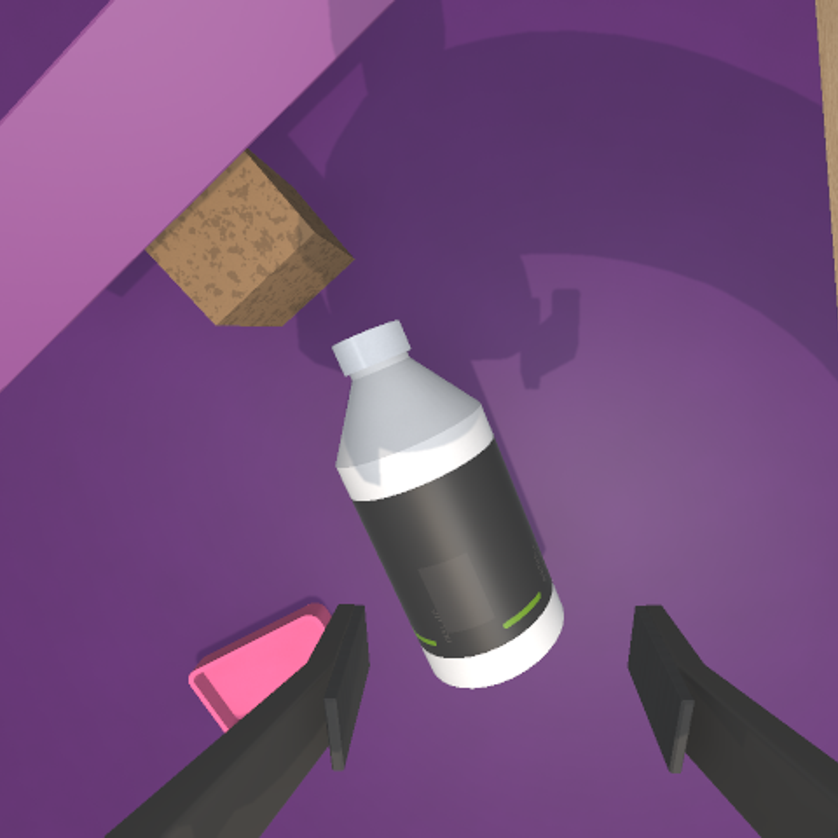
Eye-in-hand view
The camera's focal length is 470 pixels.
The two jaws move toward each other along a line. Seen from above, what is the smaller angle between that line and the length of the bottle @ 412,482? 68°
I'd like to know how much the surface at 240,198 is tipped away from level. 0°
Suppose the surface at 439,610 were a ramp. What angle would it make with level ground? 21°
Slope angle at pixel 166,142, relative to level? 40°
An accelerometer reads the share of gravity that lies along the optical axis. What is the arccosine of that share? 12°
